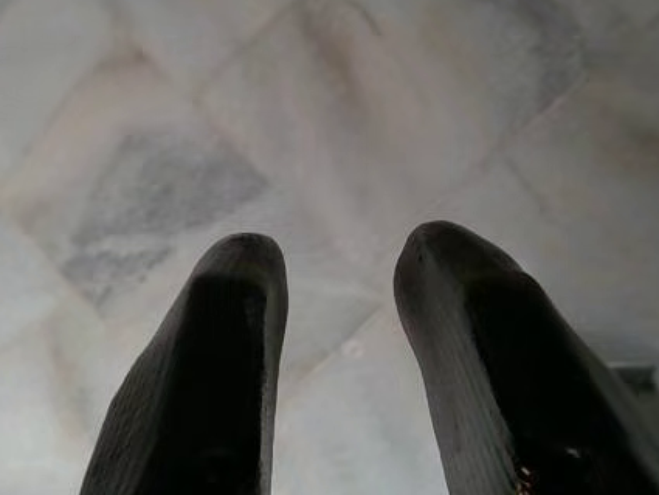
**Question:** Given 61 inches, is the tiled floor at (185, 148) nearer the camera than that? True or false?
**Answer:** true

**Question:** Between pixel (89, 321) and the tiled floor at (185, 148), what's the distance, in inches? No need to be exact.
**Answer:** Pixel (89, 321) and the tiled floor at (185, 148) sit about 9 inches from each other.

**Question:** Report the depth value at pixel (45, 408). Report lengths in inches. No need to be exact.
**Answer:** From where the picture was taken, pixel (45, 408) is about 28 inches away.

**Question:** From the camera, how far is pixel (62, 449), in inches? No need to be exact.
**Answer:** In this image, the depth of pixel (62, 449) is roughly 28 inches.

